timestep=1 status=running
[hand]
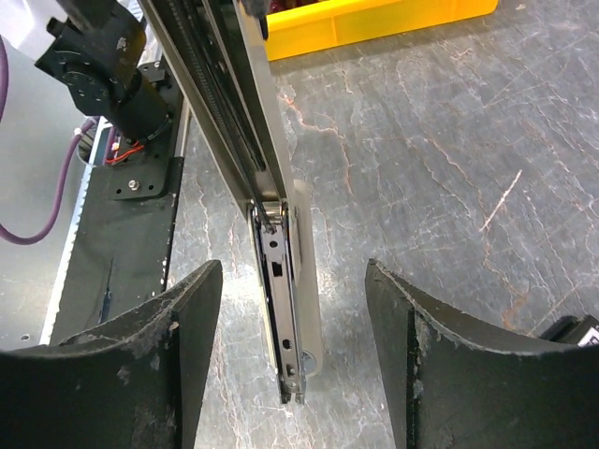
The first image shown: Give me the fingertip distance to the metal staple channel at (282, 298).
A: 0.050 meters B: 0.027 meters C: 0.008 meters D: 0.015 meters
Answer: A
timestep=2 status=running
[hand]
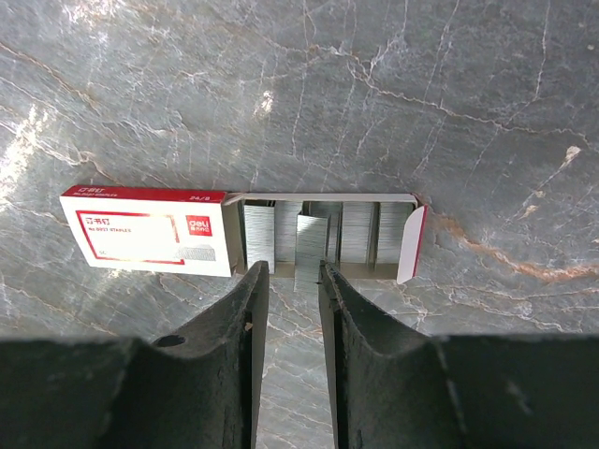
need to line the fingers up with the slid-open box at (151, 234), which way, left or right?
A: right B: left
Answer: B
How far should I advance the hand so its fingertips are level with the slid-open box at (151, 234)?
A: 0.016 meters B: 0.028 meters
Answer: A
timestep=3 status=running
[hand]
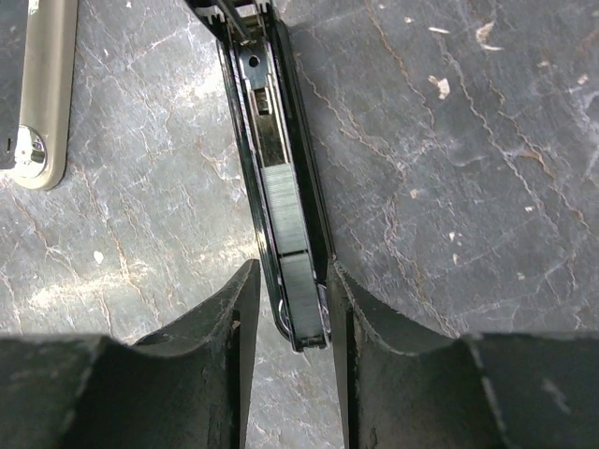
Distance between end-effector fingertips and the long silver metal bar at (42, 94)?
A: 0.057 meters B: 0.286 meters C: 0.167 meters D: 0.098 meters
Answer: C
